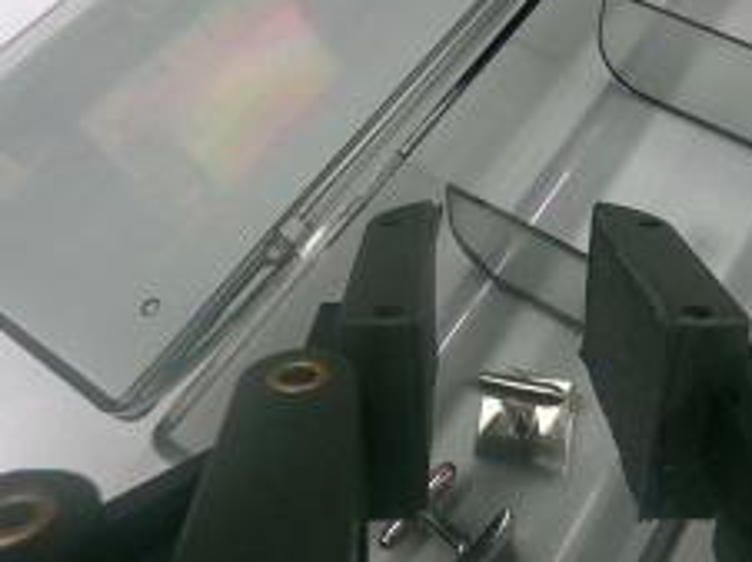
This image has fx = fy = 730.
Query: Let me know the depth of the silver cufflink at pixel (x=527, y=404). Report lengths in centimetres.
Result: 12.0 centimetres
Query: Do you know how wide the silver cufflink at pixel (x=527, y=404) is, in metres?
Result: 0.016 metres
